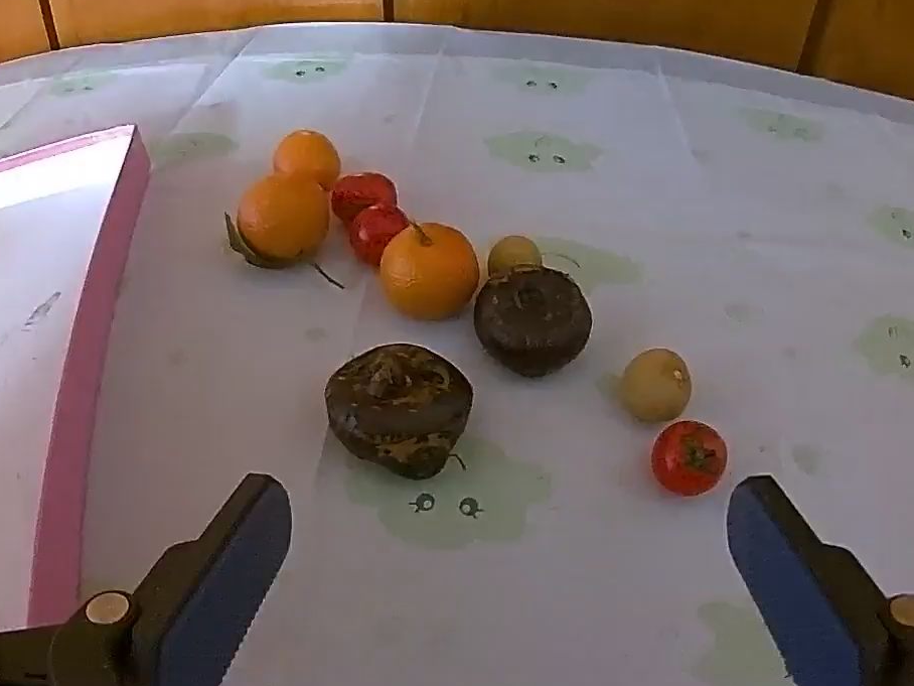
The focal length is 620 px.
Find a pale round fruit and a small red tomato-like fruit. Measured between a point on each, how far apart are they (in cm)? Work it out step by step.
Pale round fruit: pixel (657, 386), depth ≈ 21.9 cm
Small red tomato-like fruit: pixel (691, 454), depth ≈ 19.6 cm
Offset across the image ≈ 2.1 cm
Depth offset = 21.9 - 19.6 = 2.3 cm
Distance = sqrt(offset across the image^2 + depth offset^2) = sqrt(2.1^2 + 2.3^2) = 3.1 cm
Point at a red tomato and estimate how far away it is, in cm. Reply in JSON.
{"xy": [355, 190], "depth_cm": 28.1}
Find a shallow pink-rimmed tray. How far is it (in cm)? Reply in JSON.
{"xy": [14, 281], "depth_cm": 24.4}
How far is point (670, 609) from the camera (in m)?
0.176
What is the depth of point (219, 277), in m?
0.262
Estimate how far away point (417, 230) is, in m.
0.240
